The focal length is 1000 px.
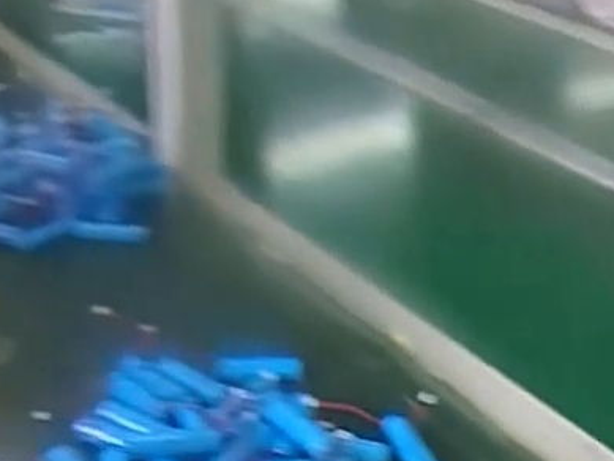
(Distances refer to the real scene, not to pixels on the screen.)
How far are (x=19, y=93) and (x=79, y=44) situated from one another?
0.261 meters

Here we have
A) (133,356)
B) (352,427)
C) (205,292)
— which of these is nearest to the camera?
(352,427)

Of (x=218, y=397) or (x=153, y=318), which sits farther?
(x=153, y=318)

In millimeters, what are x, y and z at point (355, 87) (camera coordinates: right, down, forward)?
(90, -258, 1823)

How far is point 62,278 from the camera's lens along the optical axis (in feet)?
2.356

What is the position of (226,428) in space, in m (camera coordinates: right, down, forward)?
(-0.044, 0.110, 0.560)

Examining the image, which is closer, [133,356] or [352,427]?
[352,427]

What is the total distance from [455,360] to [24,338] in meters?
0.274

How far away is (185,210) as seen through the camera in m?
0.757

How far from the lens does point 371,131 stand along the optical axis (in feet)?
6.311

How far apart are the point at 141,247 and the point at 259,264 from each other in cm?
8.8

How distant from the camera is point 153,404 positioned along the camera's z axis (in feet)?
1.895

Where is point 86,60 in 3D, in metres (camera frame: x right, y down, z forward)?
(-0.247, -0.191, 1.186)

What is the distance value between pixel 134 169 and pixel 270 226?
0.365 feet

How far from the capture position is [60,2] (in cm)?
121.8

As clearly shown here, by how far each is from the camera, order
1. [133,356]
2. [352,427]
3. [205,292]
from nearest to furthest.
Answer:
[352,427] < [133,356] < [205,292]

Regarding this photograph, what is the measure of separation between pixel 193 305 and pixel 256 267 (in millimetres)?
53

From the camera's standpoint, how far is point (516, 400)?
617mm

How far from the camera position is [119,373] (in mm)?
602

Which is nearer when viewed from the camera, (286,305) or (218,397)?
(218,397)

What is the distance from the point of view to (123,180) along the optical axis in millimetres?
788

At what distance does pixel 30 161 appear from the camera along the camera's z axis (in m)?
0.798

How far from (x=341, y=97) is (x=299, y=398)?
1328mm
